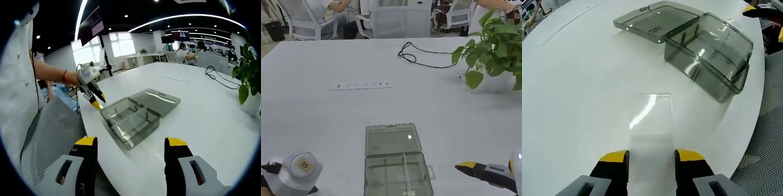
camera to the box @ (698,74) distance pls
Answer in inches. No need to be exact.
5

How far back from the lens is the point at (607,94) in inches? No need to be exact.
6

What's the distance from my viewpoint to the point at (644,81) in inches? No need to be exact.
6

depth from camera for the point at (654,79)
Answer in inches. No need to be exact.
6

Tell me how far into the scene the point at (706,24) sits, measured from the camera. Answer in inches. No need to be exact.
8

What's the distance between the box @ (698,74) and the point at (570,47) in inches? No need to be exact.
10

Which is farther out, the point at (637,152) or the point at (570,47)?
point at (570,47)

